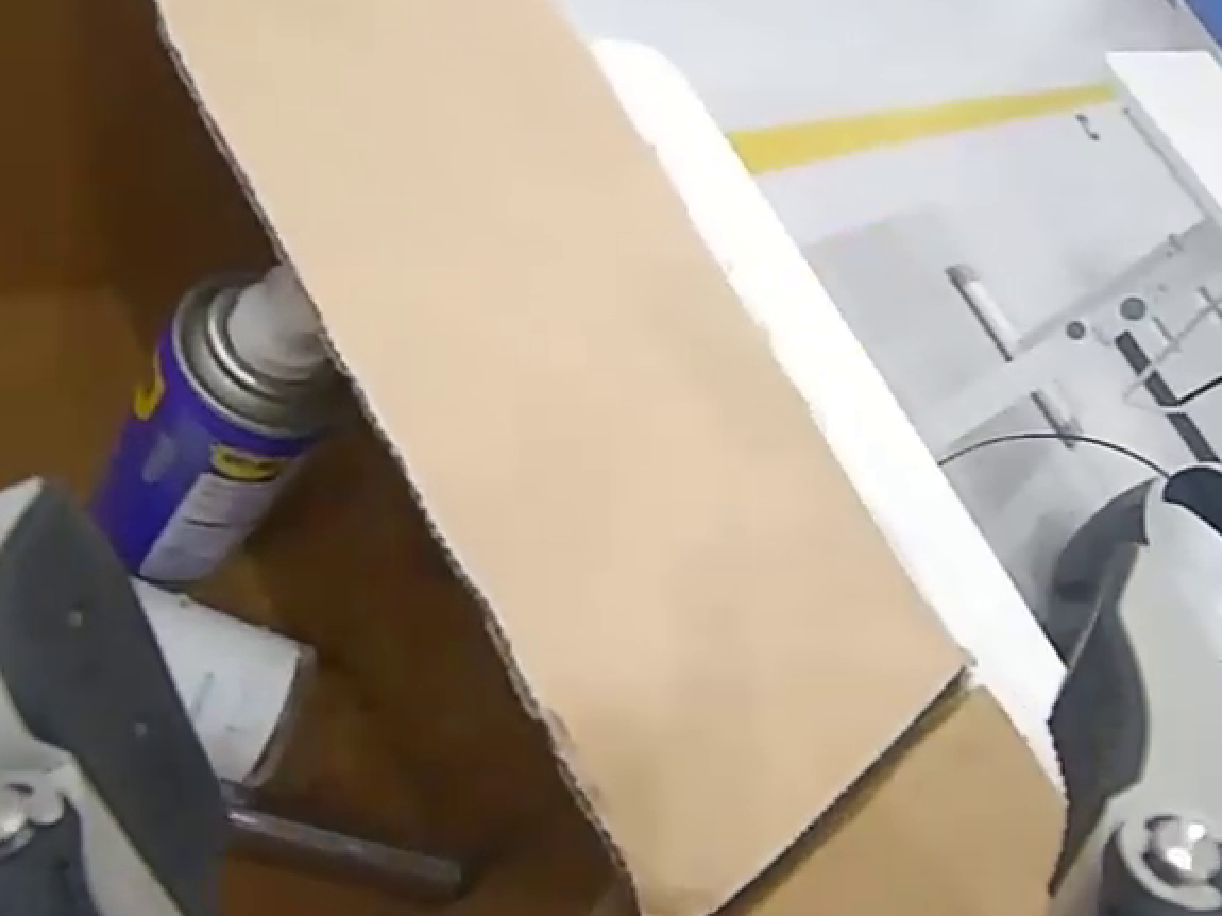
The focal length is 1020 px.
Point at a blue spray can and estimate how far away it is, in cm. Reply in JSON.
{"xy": [236, 398], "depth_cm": 22.7}
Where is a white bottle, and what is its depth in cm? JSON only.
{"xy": [236, 679], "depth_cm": 26.2}
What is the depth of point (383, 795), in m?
0.310
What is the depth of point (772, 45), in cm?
244.6
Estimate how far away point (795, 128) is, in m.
2.271
